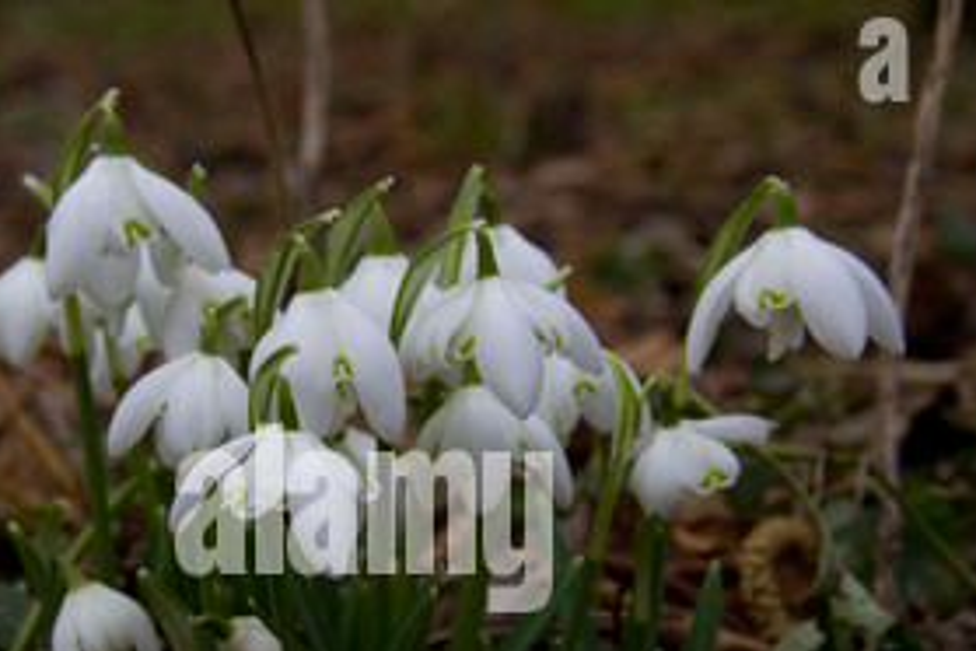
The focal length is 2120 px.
[request] Compute the real length of the snowdrop flower @ 799,299.
(A) 0.008m
(B) 0.028m
(C) 0.015m
[reply] B
[request] Please tell me the depth of the snowdrop clump @ 362,453 as seen from the camera.
(A) 0.498m
(B) 0.332m
[reply] B
[request] Give the depth of the snowdrop flower @ 799,299 relative to the camera.
(A) 0.315m
(B) 0.544m
[reply] A
